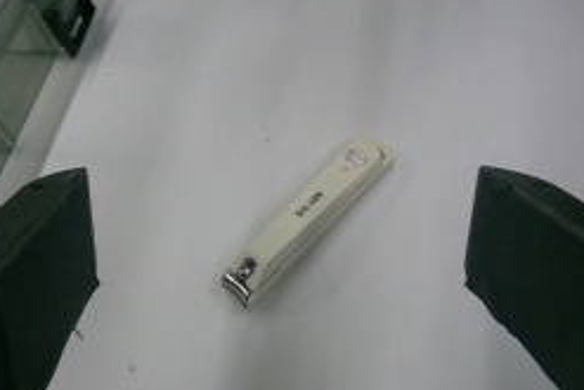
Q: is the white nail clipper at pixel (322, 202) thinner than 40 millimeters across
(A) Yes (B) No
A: (A) Yes
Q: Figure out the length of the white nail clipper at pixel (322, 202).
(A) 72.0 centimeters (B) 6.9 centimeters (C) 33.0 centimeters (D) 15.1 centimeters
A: (B) 6.9 centimeters
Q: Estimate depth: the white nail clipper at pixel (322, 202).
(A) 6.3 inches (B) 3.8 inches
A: (A) 6.3 inches
